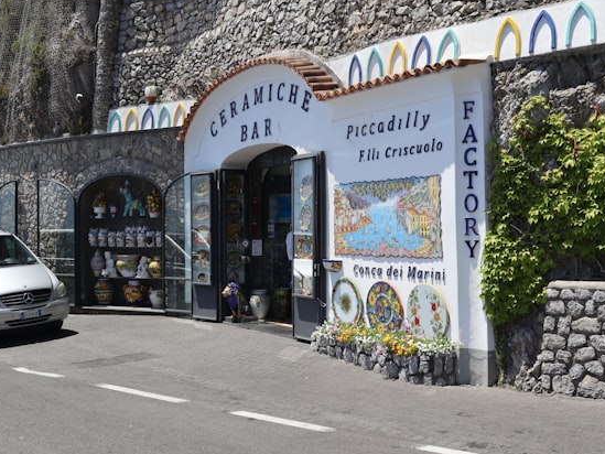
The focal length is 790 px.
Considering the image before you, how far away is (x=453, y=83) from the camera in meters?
9.65

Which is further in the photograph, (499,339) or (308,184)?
(308,184)

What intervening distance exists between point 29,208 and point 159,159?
175 inches

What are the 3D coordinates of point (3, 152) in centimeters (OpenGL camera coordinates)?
(-731, 182, -1916)

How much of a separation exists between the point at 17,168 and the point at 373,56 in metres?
10.1

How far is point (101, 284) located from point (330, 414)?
9.68m

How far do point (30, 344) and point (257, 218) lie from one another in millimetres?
4516

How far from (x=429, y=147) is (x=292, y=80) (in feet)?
11.2

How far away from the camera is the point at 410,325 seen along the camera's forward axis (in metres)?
10.3

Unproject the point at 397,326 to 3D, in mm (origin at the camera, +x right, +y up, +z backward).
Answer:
(1256, -1322, -10529)

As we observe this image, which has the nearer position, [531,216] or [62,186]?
[531,216]

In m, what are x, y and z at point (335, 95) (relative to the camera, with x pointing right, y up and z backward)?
(0.47, 1.89, -11.33)

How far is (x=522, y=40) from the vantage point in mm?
9566

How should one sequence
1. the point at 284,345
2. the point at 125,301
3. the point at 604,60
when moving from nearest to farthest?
the point at 604,60 → the point at 284,345 → the point at 125,301

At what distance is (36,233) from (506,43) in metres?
12.1

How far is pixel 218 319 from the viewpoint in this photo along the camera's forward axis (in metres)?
14.4

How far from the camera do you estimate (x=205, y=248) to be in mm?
14432

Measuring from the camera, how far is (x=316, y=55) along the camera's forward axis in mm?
14303

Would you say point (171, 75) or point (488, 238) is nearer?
point (488, 238)

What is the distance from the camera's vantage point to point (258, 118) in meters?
13.3

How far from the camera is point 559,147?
29.2 ft

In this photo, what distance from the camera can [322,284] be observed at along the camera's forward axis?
39.4ft

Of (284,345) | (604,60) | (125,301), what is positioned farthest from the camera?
(125,301)
